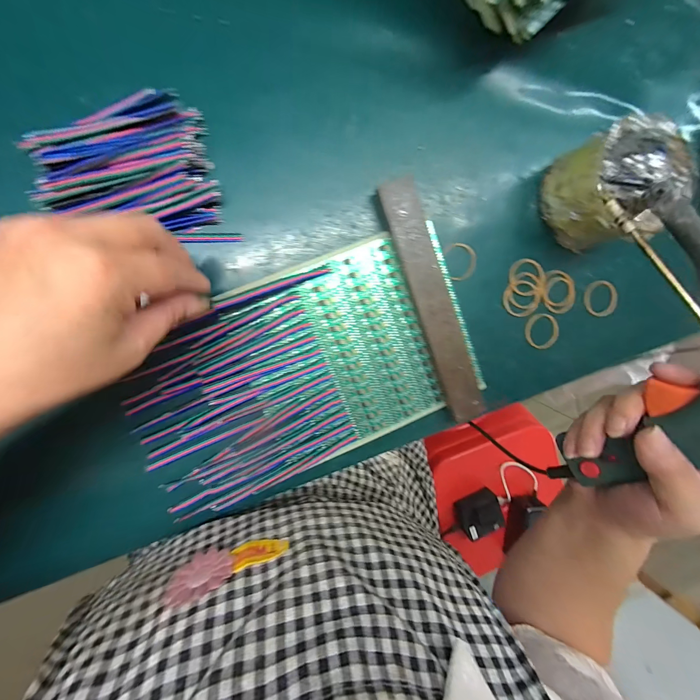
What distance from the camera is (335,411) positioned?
27.3 centimetres

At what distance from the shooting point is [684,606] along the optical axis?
1197 mm

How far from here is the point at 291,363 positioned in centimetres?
26.3

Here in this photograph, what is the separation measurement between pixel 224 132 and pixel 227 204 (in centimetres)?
5.2

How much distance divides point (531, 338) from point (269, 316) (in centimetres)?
24.3

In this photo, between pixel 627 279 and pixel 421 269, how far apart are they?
207 millimetres

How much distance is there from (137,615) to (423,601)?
167 millimetres

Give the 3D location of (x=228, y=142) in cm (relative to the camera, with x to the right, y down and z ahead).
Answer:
(-9.3, -15.8, 23.5)

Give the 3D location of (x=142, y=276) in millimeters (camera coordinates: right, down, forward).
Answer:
(-100, -36, 149)

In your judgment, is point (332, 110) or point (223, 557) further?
point (332, 110)

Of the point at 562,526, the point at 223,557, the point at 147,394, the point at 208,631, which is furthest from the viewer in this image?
the point at 562,526

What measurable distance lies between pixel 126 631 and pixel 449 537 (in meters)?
0.593

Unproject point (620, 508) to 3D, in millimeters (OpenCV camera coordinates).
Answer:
(192, 112, 219)

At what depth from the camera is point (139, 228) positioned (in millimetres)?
159

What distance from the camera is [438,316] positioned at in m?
0.260

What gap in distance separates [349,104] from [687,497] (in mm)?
348

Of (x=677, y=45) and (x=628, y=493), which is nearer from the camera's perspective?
(x=628, y=493)

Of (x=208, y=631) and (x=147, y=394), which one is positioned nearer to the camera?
(x=208, y=631)

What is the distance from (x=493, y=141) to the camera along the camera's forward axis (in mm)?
268

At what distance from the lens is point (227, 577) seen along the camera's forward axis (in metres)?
0.186

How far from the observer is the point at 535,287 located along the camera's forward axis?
287mm

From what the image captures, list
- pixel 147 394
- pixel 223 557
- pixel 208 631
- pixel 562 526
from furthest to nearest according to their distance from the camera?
pixel 562 526 > pixel 147 394 > pixel 223 557 > pixel 208 631

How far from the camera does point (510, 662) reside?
7.04 inches
